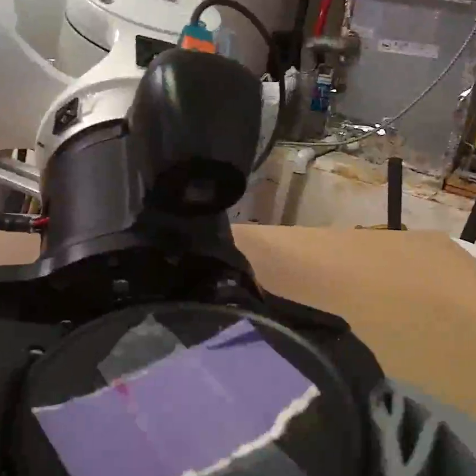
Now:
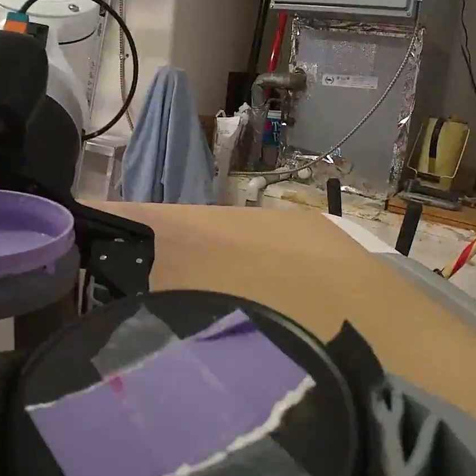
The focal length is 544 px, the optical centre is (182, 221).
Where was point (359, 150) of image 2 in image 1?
[415, 124]
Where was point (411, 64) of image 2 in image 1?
out of view
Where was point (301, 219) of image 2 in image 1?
[433, 249]
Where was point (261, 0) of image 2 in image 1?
out of view
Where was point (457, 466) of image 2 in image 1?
on the gripper
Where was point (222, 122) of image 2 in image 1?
[269, 87]
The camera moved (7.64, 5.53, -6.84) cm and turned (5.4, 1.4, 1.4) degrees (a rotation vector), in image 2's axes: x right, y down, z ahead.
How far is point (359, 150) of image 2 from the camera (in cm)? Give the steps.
In image 1: (415, 124)
Lens distortion: too large to triangulate
Estimated depth ≈ 146.0 cm
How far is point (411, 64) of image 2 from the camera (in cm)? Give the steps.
In image 1: out of view, so can't triangulate
Estimated depth ≈ 135.2 cm
